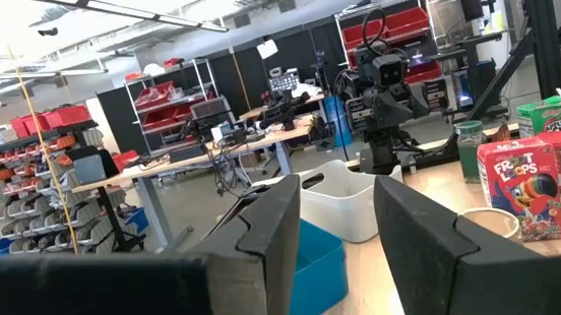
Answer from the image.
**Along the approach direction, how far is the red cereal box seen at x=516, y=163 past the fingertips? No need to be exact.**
27 cm

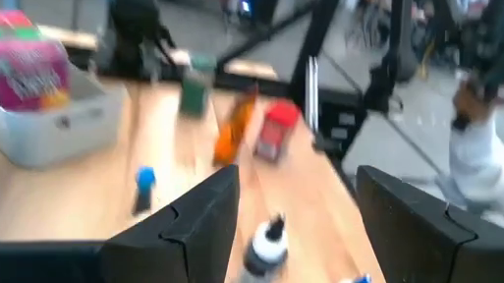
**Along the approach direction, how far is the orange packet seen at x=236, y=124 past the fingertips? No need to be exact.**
32 cm

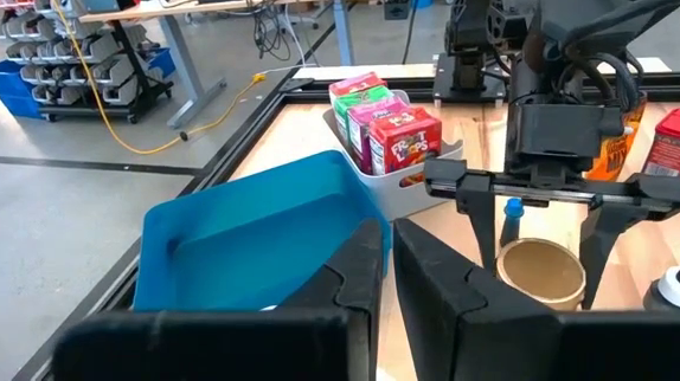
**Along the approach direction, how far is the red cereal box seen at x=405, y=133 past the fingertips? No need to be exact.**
32 cm

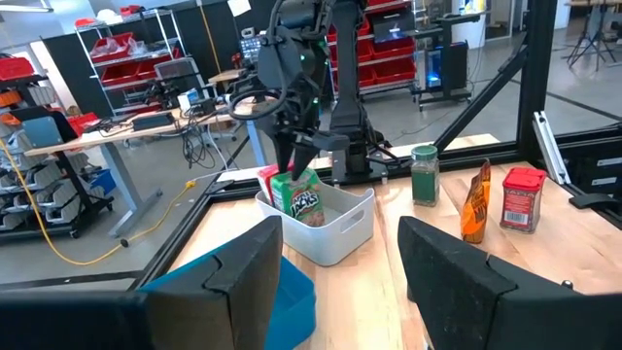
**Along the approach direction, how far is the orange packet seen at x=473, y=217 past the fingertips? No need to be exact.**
32 cm

